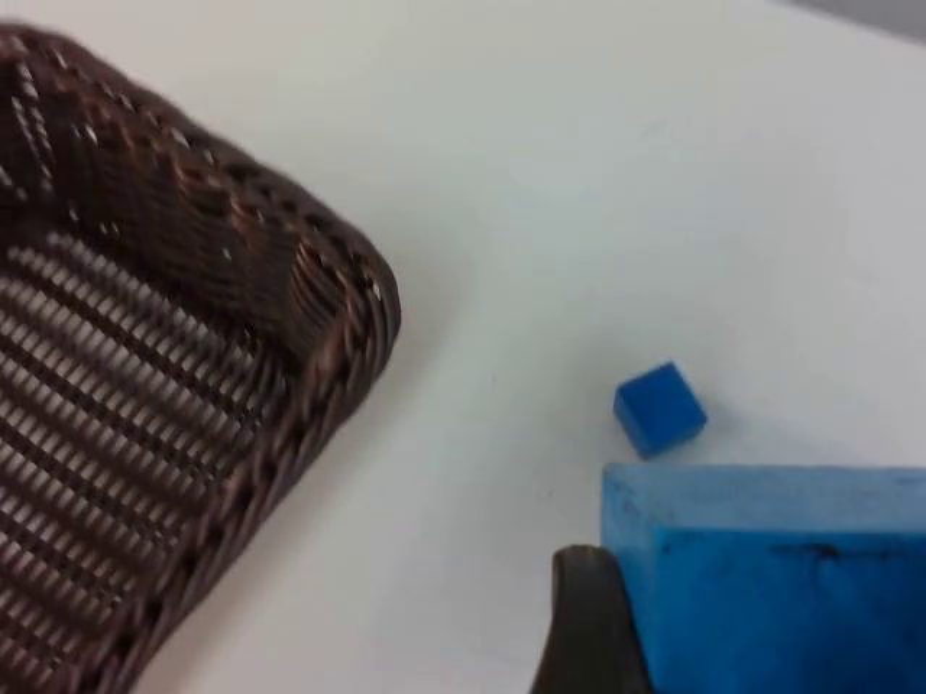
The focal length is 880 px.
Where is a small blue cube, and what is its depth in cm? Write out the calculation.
Pixel: (660, 408)
Endpoints: (639, 376), (679, 447)
Span in pixels = √((679 − 639)² + (447 − 376)²) = 81 px
Real span ≈ 3.6 cm
Distance = focal length × real span / span in pixels = 880 × 3.6 / 81 = 39.1 cm
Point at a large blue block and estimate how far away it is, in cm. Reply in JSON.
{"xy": [767, 579], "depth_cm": 8.6}
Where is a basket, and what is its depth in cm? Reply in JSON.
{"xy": [174, 362], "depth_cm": 41.2}
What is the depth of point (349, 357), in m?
0.298
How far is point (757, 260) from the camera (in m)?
0.434
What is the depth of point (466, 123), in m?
0.476
